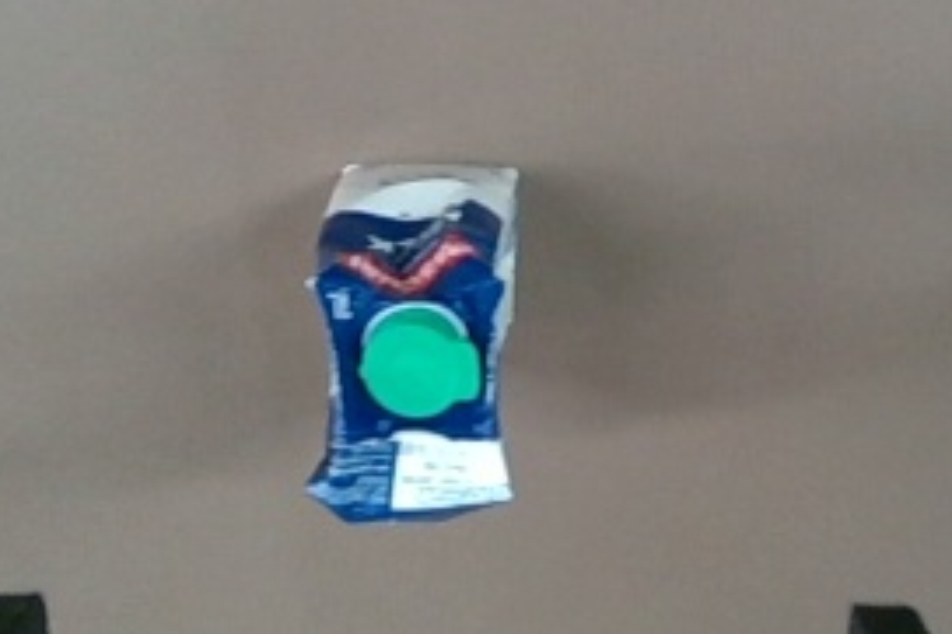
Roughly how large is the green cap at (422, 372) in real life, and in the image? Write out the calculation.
Physical size ~ 3.5 cm
Opposite edges: (393, 306), (440, 412)
Size in pixels = sqrt((440 - 393)**2 + (412 - 306)**2) = 116 px
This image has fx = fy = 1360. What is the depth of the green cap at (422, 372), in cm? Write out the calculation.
Depth = focal length * physical size / size in pixels = 1360 * 3.5 / 116 = 41.0 cm
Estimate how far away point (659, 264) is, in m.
0.601
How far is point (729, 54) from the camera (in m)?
0.587
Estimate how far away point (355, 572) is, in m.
0.621
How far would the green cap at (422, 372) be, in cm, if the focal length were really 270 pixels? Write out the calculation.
Depth = focal length * physical size / size in pixels = 270 * 3.5 / 116 = 8.1 cm
